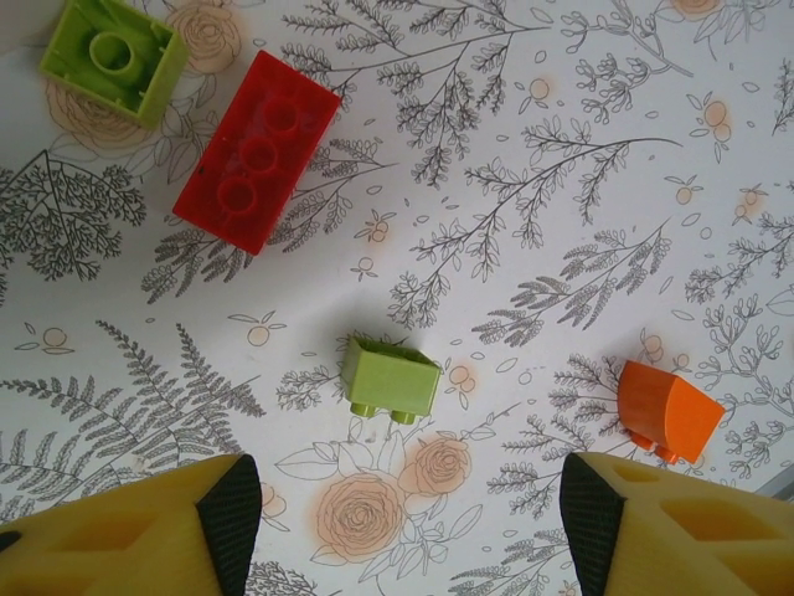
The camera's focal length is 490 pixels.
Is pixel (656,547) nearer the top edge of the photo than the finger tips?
No.
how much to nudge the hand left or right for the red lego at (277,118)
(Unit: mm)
Left by 45 millimetres.
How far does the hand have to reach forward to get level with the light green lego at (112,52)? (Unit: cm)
10.9 centimetres.
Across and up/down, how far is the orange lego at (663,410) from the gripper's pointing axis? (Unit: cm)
Right by 11.0 centimetres / down by 6.0 centimetres.
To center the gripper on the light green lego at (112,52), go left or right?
Left.
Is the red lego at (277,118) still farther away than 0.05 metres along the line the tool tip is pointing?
Yes.
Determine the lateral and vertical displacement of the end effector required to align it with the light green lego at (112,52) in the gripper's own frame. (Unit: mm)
Left by 98 millimetres / up by 76 millimetres.
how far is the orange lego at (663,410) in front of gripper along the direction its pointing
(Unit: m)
0.095 metres.
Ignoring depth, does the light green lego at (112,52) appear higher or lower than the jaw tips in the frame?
Higher.
